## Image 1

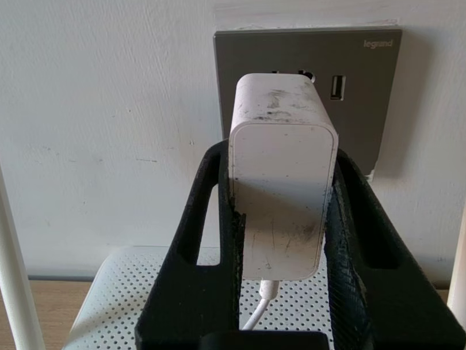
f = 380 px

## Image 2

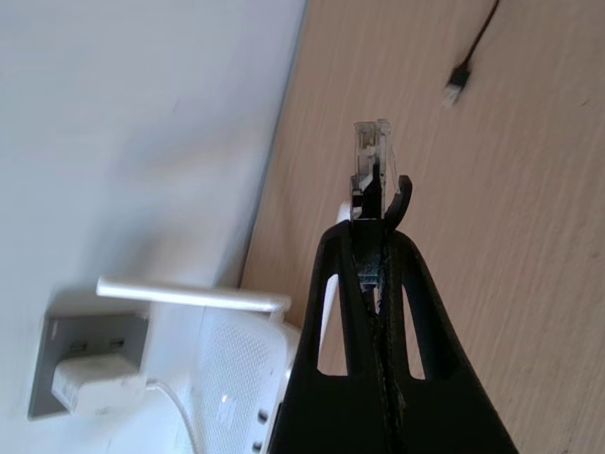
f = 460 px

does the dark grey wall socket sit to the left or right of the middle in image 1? right
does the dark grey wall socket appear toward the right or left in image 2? left
